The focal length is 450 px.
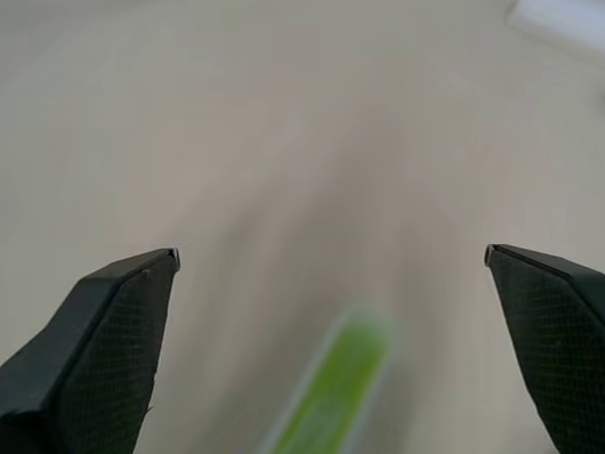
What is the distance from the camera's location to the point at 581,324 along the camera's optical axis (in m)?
0.07

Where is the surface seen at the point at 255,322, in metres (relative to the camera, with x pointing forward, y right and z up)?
(0.170, -0.018, -0.036)

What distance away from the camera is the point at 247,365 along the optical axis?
15.7cm

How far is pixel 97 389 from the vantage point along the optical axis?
0.213 ft

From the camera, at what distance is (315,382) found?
15.6 centimetres

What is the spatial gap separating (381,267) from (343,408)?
0.06m

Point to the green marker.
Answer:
(321,410)

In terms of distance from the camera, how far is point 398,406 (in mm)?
150

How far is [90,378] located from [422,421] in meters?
0.12

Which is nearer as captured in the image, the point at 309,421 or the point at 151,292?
the point at 151,292

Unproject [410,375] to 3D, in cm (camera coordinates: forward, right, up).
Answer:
(15.5, 3.8, -5.2)

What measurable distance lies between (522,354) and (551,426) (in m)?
0.01

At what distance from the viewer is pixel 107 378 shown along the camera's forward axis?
6.8cm

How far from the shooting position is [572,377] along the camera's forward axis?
0.07 meters

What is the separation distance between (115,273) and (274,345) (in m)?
0.09

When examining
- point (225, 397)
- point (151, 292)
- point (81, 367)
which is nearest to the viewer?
point (81, 367)

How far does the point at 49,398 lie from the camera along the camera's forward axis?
0.184 ft

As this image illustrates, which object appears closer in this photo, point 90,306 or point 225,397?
point 90,306
